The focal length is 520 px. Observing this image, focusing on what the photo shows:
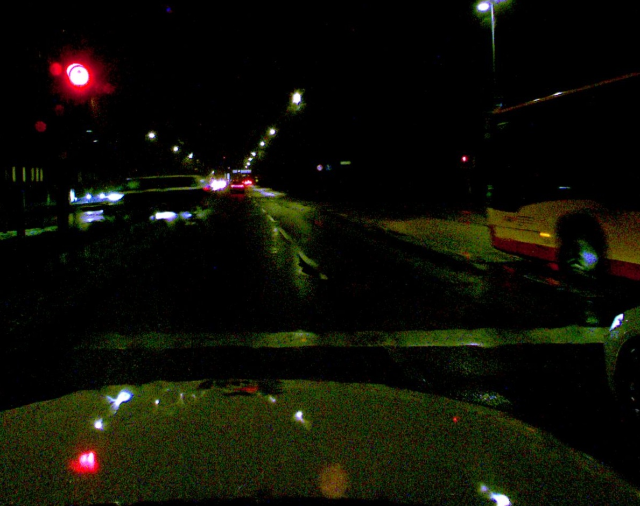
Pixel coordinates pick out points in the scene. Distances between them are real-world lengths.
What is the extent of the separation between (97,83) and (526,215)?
24.6 feet

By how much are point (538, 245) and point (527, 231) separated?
1.19ft

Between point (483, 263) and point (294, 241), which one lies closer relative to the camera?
point (483, 263)

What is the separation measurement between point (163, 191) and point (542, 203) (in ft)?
56.6

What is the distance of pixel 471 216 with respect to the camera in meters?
20.4

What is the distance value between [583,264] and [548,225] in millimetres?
952

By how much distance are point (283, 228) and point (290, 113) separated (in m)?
42.5

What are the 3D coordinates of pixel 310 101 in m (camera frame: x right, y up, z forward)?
(-1.05, 16.18, 55.65)

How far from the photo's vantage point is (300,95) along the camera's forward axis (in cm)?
5195

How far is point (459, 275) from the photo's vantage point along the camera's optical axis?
899 centimetres

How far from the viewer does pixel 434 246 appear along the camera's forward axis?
12.7 metres

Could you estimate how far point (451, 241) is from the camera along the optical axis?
13515 mm

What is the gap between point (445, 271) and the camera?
30.5ft

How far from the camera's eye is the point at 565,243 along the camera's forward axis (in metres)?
8.44

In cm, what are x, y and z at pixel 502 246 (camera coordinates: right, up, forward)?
(320, 16, 1011)

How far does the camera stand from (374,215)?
21768 millimetres

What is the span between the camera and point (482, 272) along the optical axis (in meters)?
9.35

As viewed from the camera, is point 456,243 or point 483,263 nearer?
point 483,263

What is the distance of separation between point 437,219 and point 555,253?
1083 centimetres

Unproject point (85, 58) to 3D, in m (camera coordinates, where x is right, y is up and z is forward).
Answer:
(-3.89, 3.17, 7.90)
